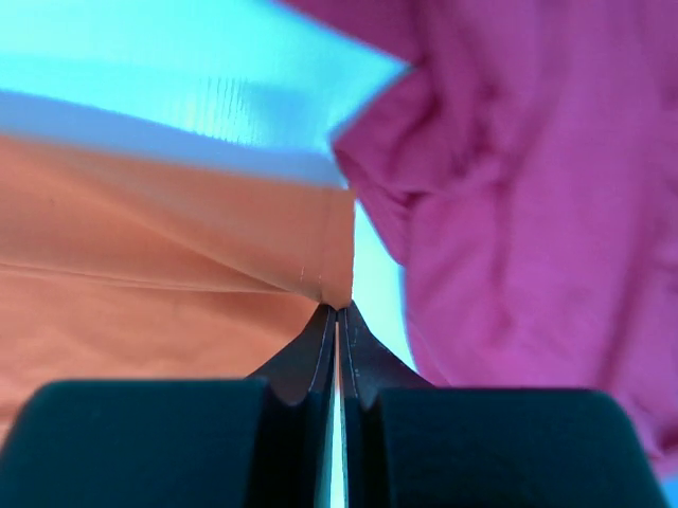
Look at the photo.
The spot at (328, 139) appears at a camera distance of 20.0 cm.
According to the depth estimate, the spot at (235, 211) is 20.8 cm from the camera.
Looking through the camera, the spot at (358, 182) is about 20.7 cm away.
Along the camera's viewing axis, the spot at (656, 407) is 27.2 cm out.
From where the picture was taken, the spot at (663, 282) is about 22.6 cm away.
